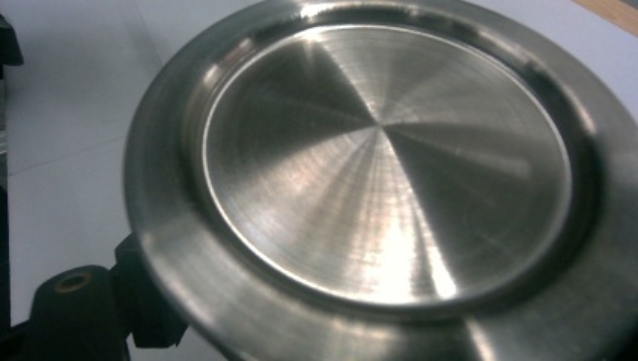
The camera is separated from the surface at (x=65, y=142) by 21 centimeters.
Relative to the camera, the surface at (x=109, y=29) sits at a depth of 28 centimeters.
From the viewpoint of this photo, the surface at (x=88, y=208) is 19 centimeters away.
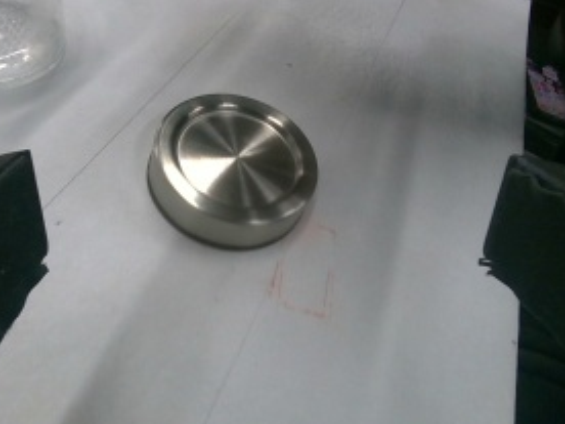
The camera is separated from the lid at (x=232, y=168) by 18 centimeters.
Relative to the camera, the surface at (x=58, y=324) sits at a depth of 14 centimeters.
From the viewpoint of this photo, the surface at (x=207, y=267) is 17 centimeters away.
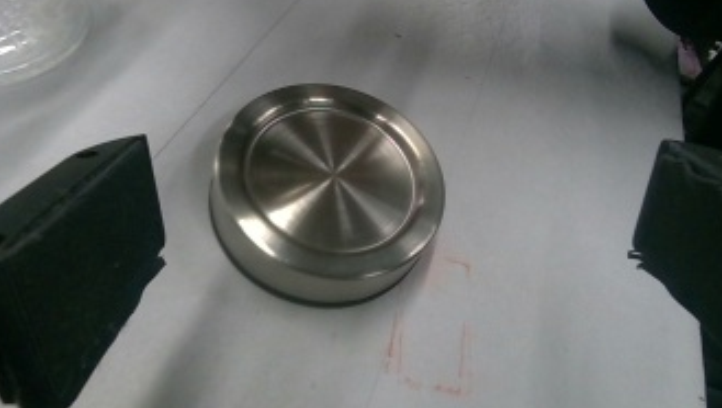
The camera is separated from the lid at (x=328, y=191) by 14 centimeters.
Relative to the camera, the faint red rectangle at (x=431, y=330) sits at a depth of 15 centimeters.
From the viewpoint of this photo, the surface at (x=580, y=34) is 27 centimeters away.
